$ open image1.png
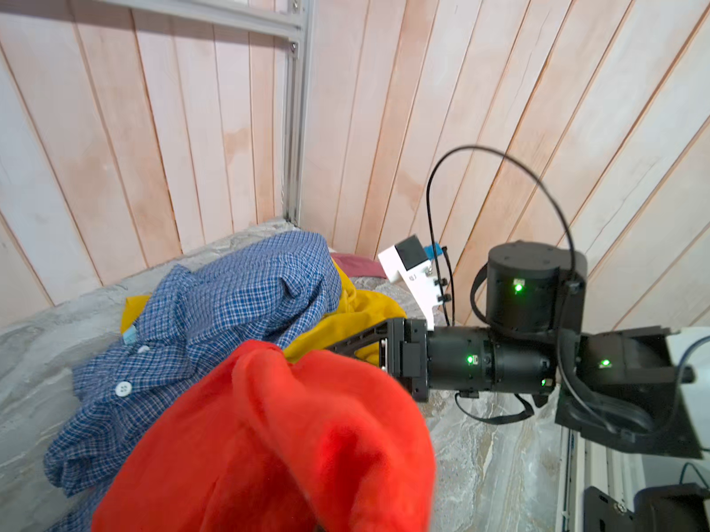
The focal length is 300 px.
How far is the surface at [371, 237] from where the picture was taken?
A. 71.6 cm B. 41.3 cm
A.
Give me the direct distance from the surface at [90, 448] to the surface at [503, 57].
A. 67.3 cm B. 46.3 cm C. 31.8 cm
A.
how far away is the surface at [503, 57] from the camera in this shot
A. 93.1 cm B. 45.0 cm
B.
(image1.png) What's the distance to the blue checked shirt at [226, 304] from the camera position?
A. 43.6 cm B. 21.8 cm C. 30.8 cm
C.
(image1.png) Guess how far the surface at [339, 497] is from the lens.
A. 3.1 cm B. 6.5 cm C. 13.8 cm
B.
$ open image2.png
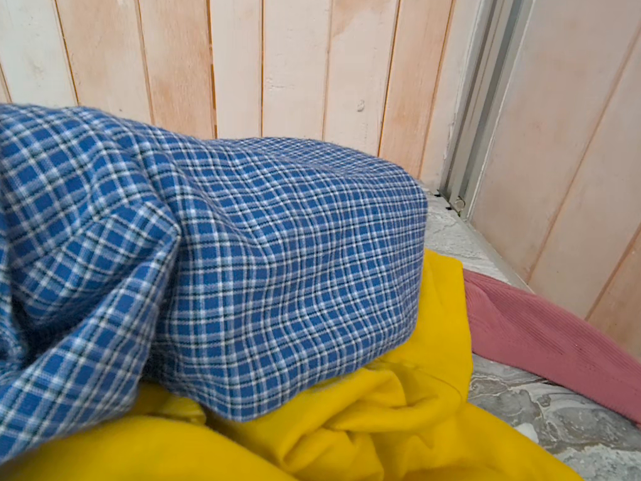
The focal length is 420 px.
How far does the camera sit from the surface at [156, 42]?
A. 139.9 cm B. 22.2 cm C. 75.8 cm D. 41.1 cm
D.
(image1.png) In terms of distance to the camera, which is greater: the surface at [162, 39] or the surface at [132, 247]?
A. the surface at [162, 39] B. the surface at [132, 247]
B.
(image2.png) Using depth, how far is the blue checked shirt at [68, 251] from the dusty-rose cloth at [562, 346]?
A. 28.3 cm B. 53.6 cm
A.
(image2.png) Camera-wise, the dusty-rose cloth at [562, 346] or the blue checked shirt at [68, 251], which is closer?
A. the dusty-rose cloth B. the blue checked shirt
B.
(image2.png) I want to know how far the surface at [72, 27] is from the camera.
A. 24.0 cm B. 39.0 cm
B.
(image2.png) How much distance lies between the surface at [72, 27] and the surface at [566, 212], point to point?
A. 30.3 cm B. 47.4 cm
B.
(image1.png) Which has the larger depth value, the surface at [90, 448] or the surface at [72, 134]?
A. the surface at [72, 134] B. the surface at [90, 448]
A.
